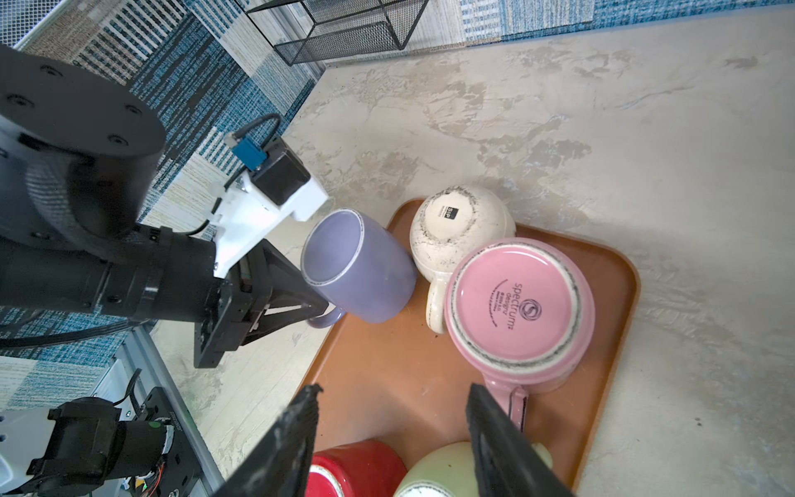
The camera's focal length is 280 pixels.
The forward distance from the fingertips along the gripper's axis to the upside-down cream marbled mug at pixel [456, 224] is 0.162 m.
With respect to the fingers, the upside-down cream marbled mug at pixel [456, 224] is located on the right.
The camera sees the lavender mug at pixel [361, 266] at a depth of 0.241 m.
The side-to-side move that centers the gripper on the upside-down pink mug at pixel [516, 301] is 0.078 m right.
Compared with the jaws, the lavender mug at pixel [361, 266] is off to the left.
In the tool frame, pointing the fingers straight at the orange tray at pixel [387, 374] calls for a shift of 0.003 m left and 0.169 m down.
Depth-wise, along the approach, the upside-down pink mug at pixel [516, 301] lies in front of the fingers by 0.077 m.
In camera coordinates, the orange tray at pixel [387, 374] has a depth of 0.307 m.
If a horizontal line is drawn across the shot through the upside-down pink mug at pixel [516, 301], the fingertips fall below it.
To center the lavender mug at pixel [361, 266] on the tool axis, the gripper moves 0.024 m left and 0.037 m down.
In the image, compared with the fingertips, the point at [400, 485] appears lower.
